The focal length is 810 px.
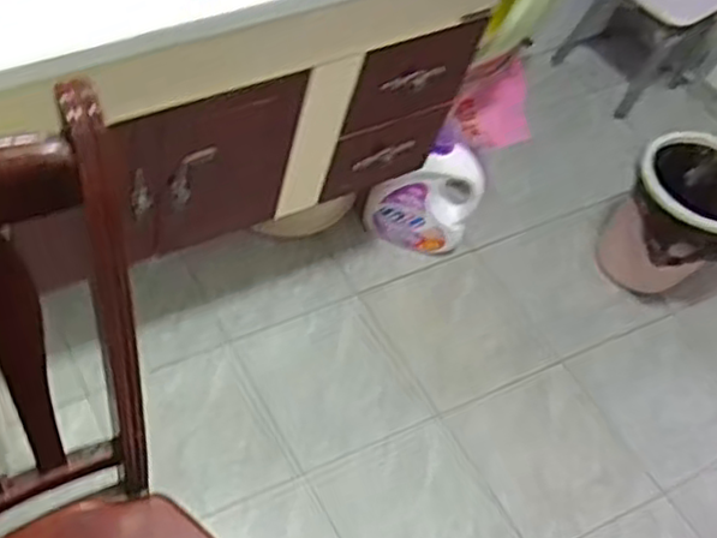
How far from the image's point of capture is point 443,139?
1694 millimetres

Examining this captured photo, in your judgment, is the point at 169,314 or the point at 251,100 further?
the point at 169,314

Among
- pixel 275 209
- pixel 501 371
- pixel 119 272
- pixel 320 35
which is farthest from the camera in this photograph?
pixel 501 371

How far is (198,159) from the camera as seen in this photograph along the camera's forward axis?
45.95 inches

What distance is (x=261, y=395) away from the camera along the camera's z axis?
61.85 inches

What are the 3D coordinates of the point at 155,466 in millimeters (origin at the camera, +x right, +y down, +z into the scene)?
(-362, 354, 1389)

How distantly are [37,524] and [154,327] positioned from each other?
2.317 ft

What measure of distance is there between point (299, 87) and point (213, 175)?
0.586 feet

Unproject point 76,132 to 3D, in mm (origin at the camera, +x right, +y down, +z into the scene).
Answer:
(-216, -105, 595)

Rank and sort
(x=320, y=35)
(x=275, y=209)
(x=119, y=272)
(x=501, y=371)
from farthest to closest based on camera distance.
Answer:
(x=501, y=371) > (x=275, y=209) > (x=320, y=35) > (x=119, y=272)

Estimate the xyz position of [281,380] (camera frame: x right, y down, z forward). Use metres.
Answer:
(-0.158, 0.222, 1.608)

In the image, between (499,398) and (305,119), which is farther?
(499,398)

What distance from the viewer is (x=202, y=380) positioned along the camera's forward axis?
5.079 feet

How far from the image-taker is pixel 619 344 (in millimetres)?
1863

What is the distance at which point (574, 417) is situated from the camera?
172.7 centimetres

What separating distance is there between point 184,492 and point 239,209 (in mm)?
508

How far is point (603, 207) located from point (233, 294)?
34.24 inches

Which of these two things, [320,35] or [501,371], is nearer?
[320,35]

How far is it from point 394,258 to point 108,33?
2.821 ft

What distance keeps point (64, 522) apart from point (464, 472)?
35.19 inches

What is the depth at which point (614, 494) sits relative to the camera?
1.64 metres

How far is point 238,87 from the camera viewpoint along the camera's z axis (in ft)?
3.65

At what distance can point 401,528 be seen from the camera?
4.891 feet
